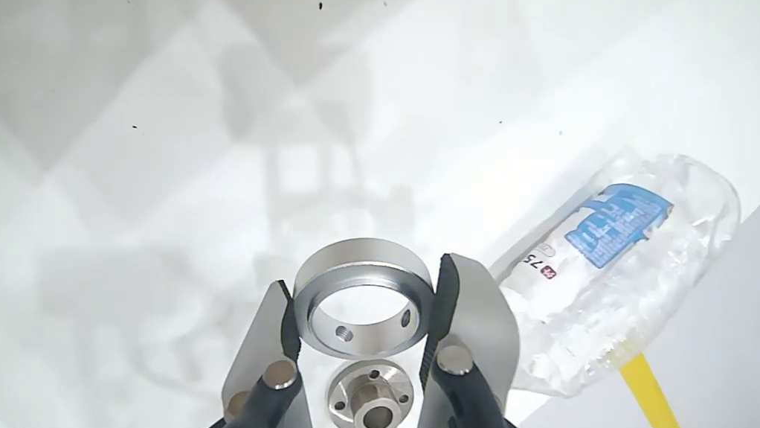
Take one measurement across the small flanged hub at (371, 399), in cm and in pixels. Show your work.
Actual span ≈ 5.3 cm
Edges: (326, 404), (413, 395)
Apparent span = √((413 − 326)² + (404 − 395)²) = 87 px
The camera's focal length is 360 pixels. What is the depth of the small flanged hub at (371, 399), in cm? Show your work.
Distance = focal length × actual span ÷ apparent span = 360 × 5.3 ÷ 87 = 21.9 cm
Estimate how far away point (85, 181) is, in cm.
15.9
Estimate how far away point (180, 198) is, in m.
0.170
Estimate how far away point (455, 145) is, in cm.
19.1
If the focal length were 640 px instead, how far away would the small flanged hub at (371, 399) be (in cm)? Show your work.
Distance = focal length × actual span ÷ apparent span = 640 × 5.3 ÷ 87 = 39.0 cm
